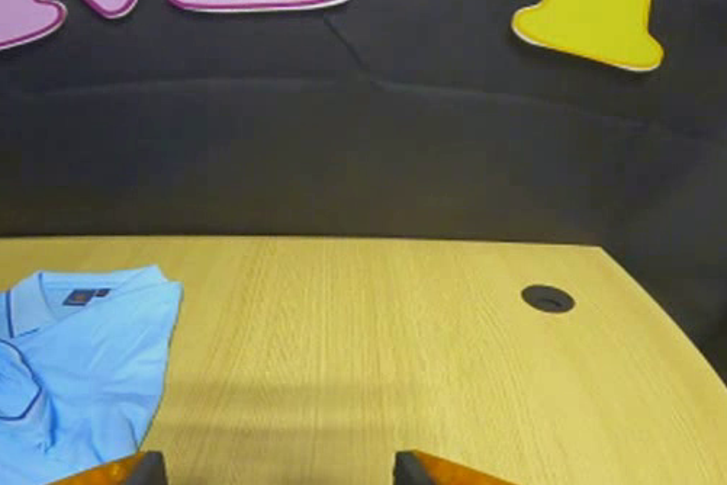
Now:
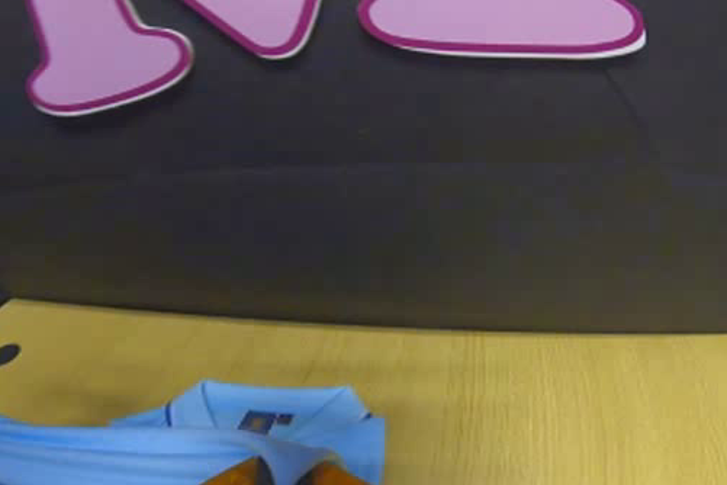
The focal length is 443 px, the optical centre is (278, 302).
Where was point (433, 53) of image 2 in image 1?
[207, 11]
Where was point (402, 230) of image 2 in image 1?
[189, 136]
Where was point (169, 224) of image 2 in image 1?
[26, 143]
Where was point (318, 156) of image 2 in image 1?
[131, 81]
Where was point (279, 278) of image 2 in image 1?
[101, 187]
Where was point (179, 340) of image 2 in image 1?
[23, 255]
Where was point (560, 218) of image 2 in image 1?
[312, 120]
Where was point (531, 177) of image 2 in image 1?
[282, 89]
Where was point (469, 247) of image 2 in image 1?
[241, 149]
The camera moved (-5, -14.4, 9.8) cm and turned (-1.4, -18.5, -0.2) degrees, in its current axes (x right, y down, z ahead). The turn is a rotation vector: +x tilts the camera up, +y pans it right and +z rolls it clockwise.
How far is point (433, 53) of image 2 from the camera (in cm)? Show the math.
Same point in image 1: (207, 11)
Lens distortion: too large to triangulate
Depth by eye ≈ 19.5 cm
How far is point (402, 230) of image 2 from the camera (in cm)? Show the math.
Same point in image 1: (189, 136)
Lens distortion: too large to triangulate
Depth by eye ≈ 32.8 cm
